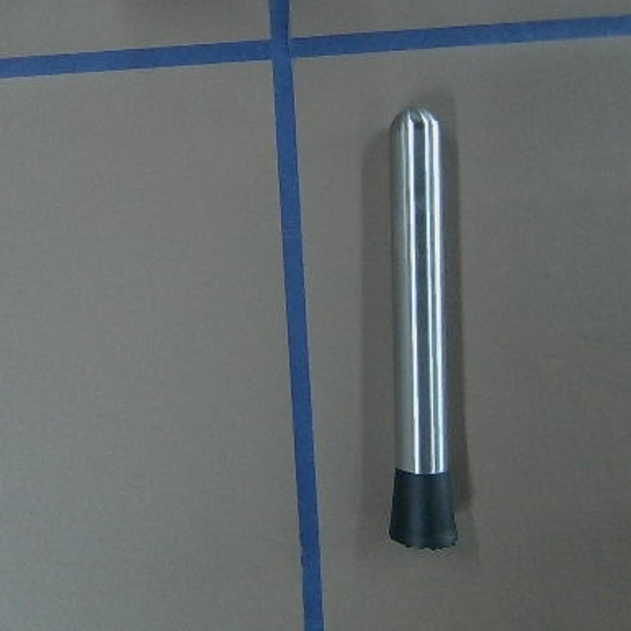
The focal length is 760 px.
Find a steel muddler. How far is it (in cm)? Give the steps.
Pixel: (420, 340)
Edges: (423, 108), (423, 548)
Size in the image = 548 - 108 = 440 px
Real size ~ 21.0 cm
Depth = focal length * real size / size in the image = 760 * 21.0 / 440 = 36.3 cm
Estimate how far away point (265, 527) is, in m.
0.390
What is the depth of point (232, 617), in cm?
39.3
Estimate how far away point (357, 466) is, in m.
0.387
